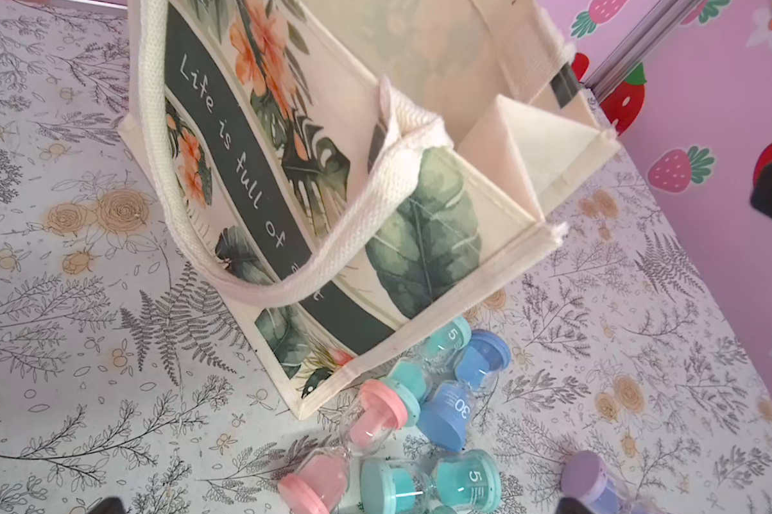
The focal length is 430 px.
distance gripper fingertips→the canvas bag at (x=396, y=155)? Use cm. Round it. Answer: 10
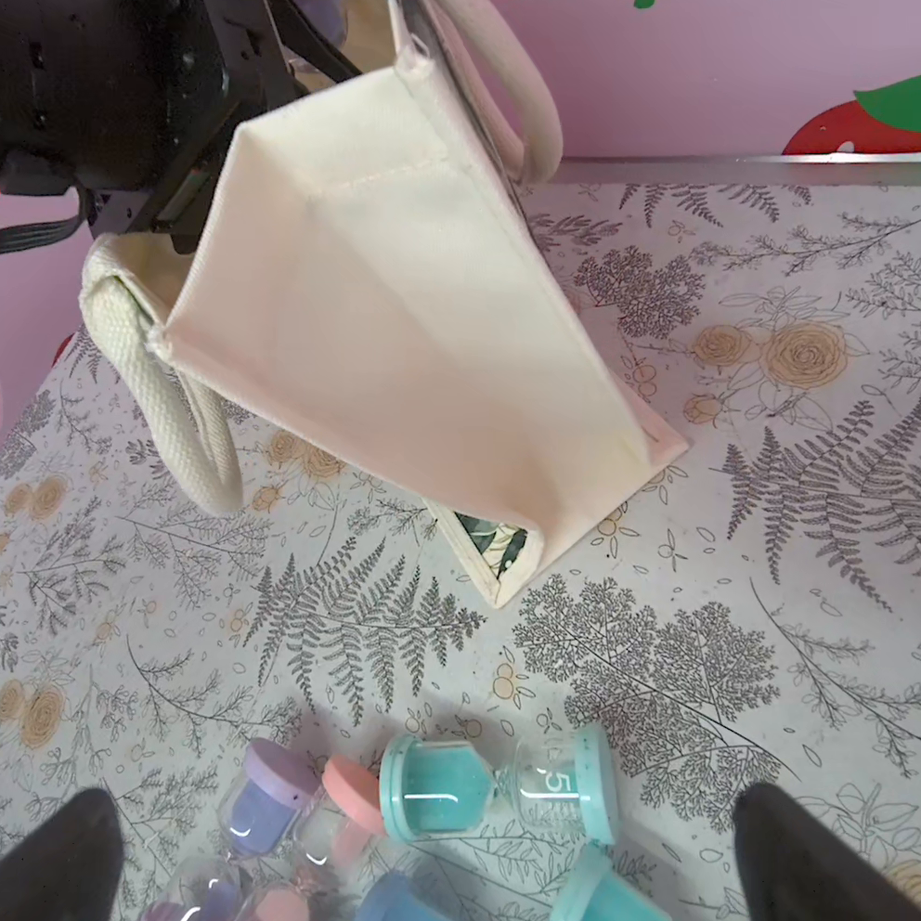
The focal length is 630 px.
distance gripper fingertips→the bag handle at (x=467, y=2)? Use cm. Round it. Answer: 19
